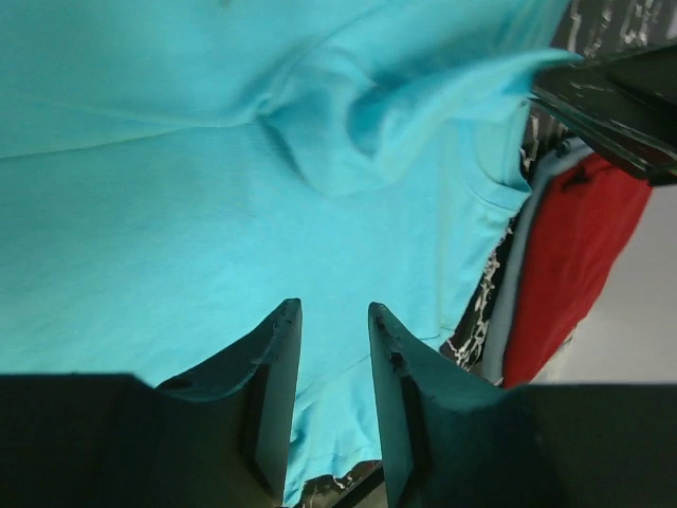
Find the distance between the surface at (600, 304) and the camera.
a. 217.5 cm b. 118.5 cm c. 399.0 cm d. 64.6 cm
d. 64.6 cm
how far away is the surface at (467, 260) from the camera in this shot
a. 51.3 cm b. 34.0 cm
b. 34.0 cm
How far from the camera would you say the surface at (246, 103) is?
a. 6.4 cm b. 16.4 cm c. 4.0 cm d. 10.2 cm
b. 16.4 cm
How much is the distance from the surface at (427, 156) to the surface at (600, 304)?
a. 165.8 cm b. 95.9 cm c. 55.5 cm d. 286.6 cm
c. 55.5 cm
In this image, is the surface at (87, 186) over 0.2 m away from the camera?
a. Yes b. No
b. No
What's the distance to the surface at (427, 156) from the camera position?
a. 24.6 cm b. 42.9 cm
a. 24.6 cm
